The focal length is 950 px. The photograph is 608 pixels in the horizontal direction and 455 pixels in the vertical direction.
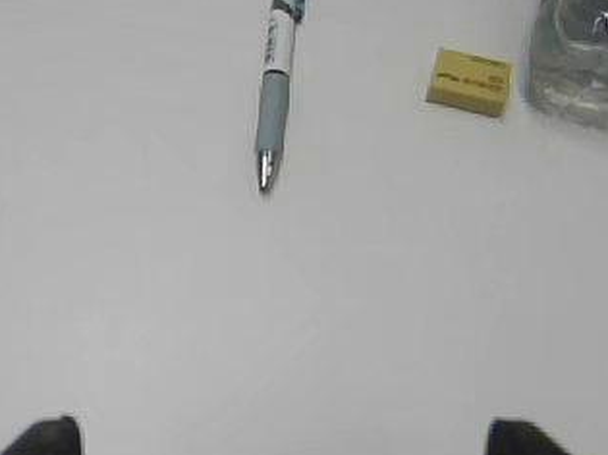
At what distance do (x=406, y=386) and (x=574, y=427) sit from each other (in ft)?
0.200

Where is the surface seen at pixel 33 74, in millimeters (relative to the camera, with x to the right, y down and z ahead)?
(-117, -66, 406)

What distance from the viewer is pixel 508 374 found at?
0.355 meters

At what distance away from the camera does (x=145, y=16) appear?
0.423 metres

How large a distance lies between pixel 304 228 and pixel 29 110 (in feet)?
0.418

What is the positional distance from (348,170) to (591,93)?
10.4 cm

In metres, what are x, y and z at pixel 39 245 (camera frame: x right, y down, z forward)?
(-0.104, 0.007, 0.368)

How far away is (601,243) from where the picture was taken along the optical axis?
38.3 centimetres

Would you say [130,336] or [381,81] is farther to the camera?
[381,81]

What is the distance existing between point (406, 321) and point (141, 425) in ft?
0.348

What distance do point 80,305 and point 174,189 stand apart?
0.061 meters

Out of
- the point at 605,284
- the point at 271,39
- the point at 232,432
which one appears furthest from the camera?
the point at 271,39

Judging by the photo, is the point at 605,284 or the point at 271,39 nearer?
the point at 605,284

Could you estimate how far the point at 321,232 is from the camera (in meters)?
0.378

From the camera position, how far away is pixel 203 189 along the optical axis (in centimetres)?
38.4

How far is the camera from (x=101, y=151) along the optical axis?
0.389m

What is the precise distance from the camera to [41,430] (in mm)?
111

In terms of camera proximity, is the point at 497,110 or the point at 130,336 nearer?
the point at 130,336

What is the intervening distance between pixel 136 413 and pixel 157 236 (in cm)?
7.2

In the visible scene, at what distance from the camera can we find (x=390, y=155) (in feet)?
1.302

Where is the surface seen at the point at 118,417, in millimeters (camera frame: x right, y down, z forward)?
(-67, 68, 338)

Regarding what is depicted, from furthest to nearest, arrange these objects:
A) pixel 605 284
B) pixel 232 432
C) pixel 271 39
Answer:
pixel 271 39 → pixel 605 284 → pixel 232 432

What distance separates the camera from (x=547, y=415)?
34.9cm
